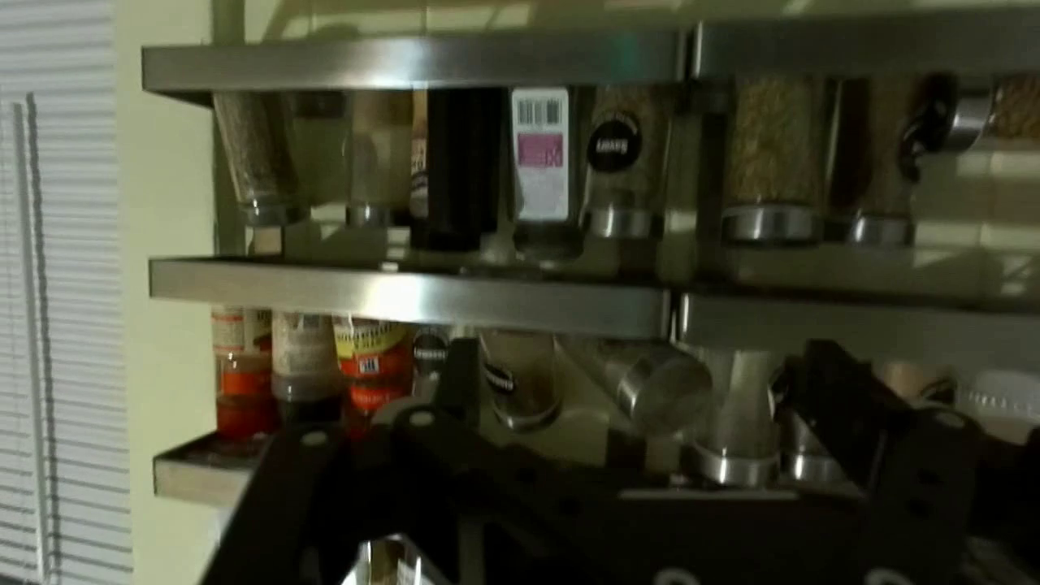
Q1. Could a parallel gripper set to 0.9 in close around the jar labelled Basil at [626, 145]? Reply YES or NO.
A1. NO

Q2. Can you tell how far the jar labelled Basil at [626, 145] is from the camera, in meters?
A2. It's about 0.288 m away.

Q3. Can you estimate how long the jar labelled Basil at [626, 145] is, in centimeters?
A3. Around 7.3 cm long.

